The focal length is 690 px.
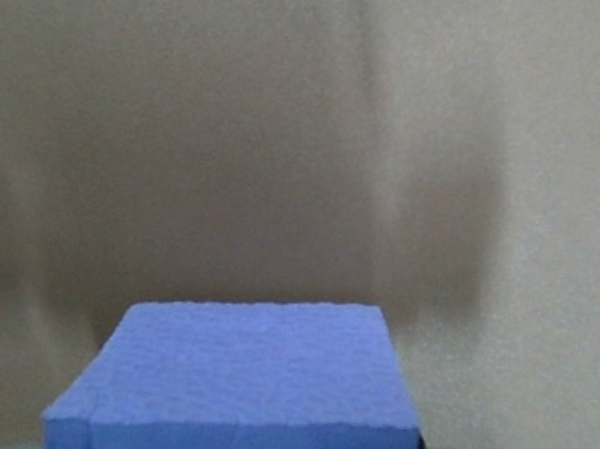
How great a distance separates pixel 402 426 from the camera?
10.9cm

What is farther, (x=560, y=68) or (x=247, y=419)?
(x=560, y=68)

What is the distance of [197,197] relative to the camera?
164mm

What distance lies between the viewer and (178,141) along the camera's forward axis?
0.525ft

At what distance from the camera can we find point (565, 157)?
15.8 cm

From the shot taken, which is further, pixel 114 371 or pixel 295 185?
pixel 295 185

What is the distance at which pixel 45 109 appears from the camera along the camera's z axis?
0.159m

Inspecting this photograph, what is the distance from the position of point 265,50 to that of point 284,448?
8.7cm

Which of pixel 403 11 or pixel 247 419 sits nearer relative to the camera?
pixel 247 419

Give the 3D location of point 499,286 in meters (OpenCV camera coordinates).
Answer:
(0.048, 0.015, 0.167)

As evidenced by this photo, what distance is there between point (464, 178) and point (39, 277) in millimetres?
106

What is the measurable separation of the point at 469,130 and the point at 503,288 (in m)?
0.039

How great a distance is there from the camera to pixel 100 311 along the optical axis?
172 millimetres

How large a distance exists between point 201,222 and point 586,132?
92mm

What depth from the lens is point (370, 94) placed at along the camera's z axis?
6.12 inches

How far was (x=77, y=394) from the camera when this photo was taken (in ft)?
0.384

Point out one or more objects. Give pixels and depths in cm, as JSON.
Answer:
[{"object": "purple block", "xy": [226, 426], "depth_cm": 10.8}]

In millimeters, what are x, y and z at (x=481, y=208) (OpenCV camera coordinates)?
(43, -4, 162)
